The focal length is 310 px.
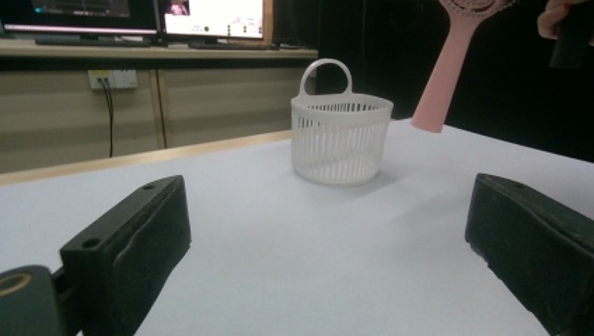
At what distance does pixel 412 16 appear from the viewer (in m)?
1.198

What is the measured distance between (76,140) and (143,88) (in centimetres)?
34.5

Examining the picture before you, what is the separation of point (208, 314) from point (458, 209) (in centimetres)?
28.5

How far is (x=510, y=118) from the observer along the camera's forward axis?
890 mm

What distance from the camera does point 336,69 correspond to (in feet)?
4.828

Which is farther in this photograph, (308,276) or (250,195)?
(250,195)

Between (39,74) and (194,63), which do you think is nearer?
(39,74)

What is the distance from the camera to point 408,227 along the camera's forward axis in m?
0.303

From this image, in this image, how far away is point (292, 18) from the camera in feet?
6.900

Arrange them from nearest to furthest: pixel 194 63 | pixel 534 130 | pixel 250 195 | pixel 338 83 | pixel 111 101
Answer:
pixel 250 195 → pixel 534 130 → pixel 111 101 → pixel 194 63 → pixel 338 83

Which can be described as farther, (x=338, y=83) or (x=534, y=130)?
(x=338, y=83)

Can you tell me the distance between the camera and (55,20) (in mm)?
1354

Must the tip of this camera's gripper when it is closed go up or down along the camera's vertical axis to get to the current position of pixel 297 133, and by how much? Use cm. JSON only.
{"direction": "up", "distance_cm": 4.9}

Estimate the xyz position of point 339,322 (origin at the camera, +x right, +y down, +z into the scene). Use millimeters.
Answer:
(27, 101, 198)

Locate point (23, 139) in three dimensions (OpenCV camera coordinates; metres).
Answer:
(-1.050, -0.111, 1.154)

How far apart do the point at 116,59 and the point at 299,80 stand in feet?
3.024

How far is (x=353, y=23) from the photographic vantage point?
140.1cm

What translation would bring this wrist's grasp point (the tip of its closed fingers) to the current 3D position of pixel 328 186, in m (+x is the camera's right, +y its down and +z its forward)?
(0.028, 0.015, 0.258)

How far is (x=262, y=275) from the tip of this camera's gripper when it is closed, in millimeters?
145

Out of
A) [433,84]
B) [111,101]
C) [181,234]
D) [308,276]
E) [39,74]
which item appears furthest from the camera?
[111,101]

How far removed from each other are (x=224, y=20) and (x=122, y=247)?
191.8cm

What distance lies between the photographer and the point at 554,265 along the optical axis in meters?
0.064

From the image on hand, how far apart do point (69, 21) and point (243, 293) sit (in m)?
1.719

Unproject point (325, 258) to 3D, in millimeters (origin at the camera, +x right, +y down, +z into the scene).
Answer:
(23, 76, 255)

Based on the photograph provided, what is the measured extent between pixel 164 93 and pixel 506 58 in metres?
1.330

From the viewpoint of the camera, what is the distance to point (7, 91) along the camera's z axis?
3.536 ft

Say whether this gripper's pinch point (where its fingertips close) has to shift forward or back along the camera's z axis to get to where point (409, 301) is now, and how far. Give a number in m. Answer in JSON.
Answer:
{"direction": "forward", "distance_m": 0.103}
